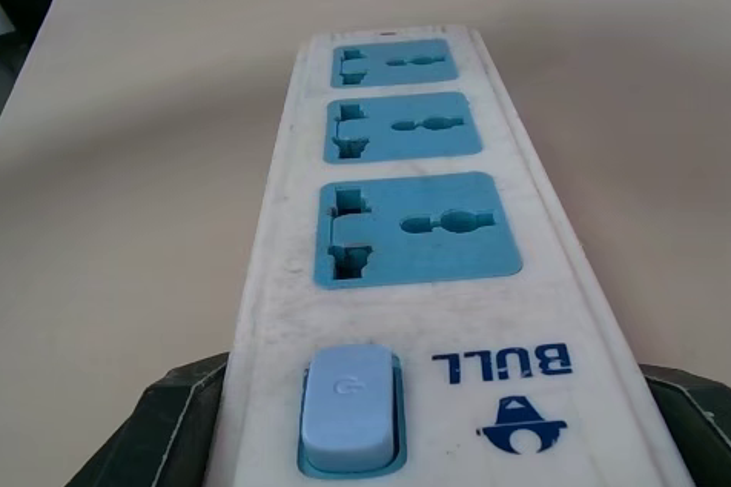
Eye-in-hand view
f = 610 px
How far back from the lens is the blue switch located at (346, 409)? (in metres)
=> I'd say 0.069 m.
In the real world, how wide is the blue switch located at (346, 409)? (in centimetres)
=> Something like 1.2 cm.
